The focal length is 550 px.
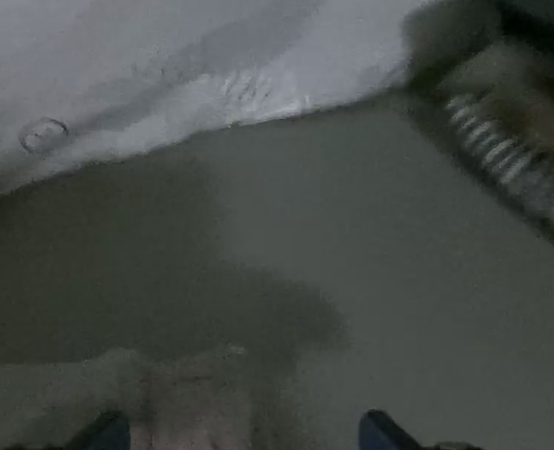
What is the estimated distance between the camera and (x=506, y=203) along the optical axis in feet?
1.050

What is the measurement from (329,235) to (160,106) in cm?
15.6

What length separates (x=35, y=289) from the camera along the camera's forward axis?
30.0cm

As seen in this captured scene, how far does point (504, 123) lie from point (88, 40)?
0.266 m

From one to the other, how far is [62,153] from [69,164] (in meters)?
0.011

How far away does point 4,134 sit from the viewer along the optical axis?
337 millimetres

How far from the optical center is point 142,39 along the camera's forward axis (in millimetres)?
340

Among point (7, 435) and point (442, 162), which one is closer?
point (7, 435)

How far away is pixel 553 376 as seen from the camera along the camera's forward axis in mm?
231

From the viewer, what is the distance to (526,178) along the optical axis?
0.976 ft

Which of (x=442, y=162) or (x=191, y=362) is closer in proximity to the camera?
(x=191, y=362)

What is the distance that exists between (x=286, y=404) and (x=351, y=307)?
0.063m

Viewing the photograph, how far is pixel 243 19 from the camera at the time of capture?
0.359m

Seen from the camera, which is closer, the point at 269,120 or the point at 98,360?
the point at 98,360

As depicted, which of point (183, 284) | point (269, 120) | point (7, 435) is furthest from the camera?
point (269, 120)

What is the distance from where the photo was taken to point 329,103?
0.417m

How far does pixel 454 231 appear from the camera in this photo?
308 mm

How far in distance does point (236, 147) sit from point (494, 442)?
0.259 meters

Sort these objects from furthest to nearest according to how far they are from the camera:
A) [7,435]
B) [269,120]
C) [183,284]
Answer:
1. [269,120]
2. [183,284]
3. [7,435]

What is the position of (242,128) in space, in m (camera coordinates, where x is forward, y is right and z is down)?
(0.405, -0.025, -0.072)

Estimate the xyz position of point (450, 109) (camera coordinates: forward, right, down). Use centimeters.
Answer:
(34.5, 11.4, -7.7)

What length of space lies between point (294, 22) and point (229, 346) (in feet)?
0.770

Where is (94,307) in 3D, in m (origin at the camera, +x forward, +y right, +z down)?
(0.285, -0.099, 0.044)
